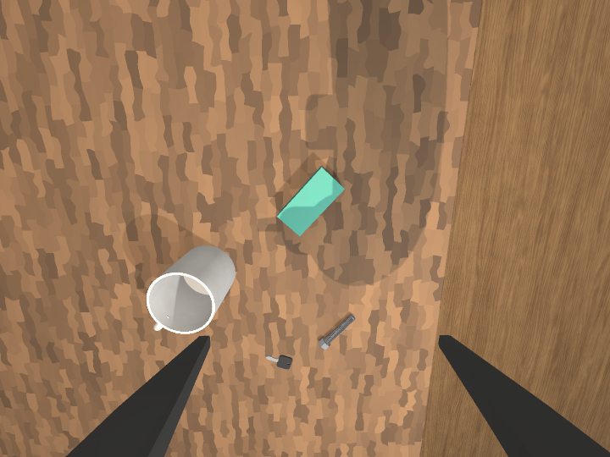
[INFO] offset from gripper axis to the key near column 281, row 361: left: 4.4 cm and down: 26.4 cm
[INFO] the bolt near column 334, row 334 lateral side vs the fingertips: right
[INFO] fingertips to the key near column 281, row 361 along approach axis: 28.7 cm
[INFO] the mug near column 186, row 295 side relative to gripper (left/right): left
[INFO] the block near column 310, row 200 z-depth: 37.7 cm
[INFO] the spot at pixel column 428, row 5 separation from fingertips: 40.2 cm
